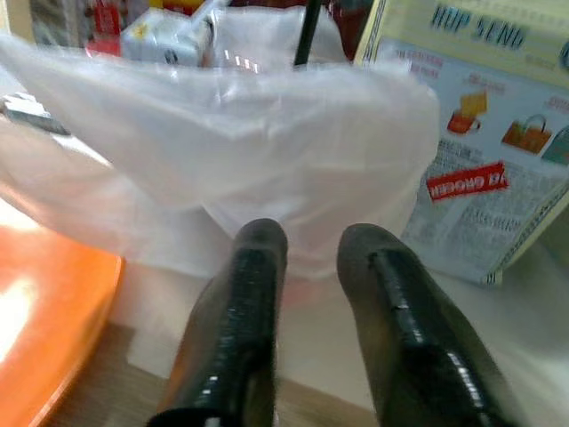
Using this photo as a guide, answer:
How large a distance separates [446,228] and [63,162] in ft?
0.722

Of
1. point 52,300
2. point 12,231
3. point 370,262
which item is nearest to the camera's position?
point 370,262

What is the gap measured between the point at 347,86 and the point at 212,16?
0.090 metres

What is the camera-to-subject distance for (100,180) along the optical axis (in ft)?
0.446

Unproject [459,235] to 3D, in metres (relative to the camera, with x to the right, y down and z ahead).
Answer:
(0.118, 0.017, 0.238)

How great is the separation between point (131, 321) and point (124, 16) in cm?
24.9

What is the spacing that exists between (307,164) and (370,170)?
0.025 m

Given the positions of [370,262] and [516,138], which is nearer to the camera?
[370,262]

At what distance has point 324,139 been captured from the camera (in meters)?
0.120

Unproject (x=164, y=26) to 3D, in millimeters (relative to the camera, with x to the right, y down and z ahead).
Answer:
(-55, -85, 164)

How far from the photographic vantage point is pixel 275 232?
10.5 cm

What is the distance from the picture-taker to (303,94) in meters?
0.116

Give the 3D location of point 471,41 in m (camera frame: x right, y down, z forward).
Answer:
(0.094, -0.083, 0.176)

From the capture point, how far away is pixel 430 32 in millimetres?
180

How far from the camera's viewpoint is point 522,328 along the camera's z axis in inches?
8.90

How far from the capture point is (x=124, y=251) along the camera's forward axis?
0.503 feet

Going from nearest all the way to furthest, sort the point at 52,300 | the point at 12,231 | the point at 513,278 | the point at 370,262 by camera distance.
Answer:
the point at 370,262
the point at 52,300
the point at 12,231
the point at 513,278

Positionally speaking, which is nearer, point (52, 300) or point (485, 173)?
point (52, 300)

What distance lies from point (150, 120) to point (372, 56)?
0.136 m

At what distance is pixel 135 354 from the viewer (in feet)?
0.490

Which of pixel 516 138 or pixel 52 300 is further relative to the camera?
pixel 516 138

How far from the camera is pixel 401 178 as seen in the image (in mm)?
139

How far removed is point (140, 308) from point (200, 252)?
0.044 metres
